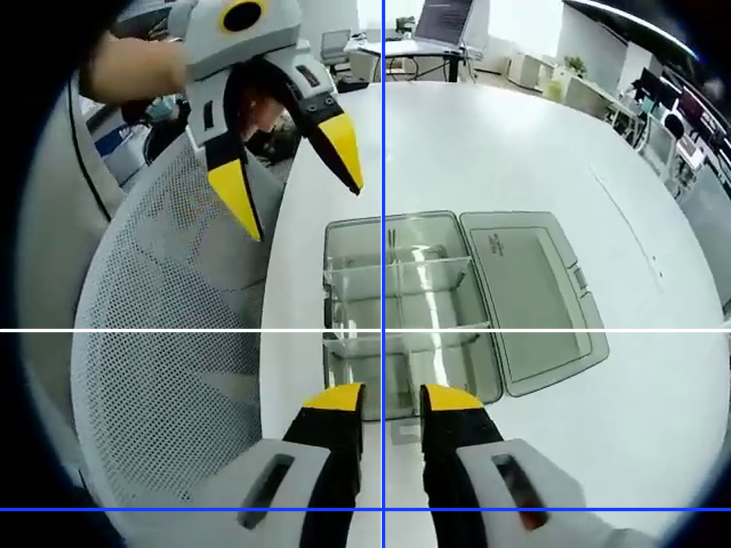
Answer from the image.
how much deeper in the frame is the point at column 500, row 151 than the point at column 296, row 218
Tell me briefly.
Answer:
0.057m more distance.
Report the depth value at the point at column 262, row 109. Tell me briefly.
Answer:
Roughly 0.130m from the viewpoint.
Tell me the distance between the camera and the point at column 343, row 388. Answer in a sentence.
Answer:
The camera is 0.101m from the point at column 343, row 388.
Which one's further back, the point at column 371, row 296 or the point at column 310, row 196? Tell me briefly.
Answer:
Farther: the point at column 310, row 196
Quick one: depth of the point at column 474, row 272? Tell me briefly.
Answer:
Somewhere near 0.179m.
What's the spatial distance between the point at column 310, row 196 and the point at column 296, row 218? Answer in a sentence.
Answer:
The distance is about 0.040m.
